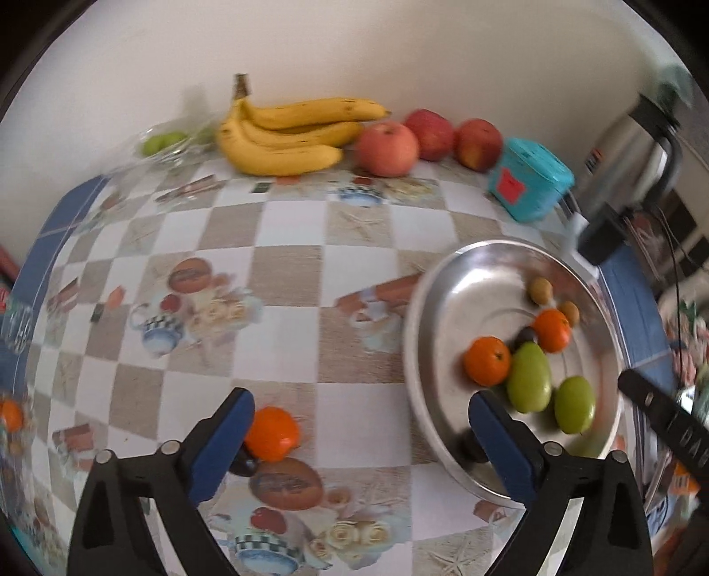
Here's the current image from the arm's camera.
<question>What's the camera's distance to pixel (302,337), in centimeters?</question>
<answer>approximately 20.7 centimeters</answer>
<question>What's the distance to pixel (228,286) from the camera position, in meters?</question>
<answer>approximately 0.222 meters</answer>
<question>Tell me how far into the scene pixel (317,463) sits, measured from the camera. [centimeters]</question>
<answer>approximately 16.6 centimeters</answer>
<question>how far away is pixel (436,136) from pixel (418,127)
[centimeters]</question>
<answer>approximately 2.6 centimeters</answer>
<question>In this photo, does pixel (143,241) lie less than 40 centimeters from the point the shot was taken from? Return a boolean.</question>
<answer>true</answer>
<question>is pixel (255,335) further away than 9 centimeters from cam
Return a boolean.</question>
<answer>true</answer>
